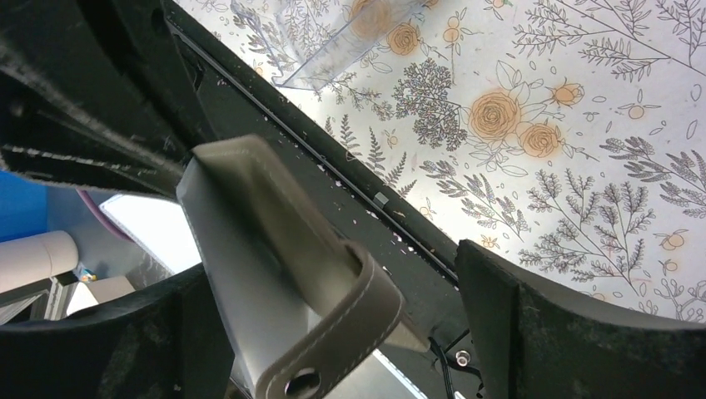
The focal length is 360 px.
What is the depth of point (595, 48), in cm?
26.2
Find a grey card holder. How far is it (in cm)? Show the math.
Pixel: (341, 316)
Edge pixels: (234, 139), (343, 377)
Apparent span = √((343 - 234)² + (377 - 139)²) = 262 px
Real span ≈ 7.1 cm
Distance from the camera = focal length · real span / apparent span = 360 · 7.1 / 262 = 9.8 cm
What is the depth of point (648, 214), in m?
0.267
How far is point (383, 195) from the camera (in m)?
0.364
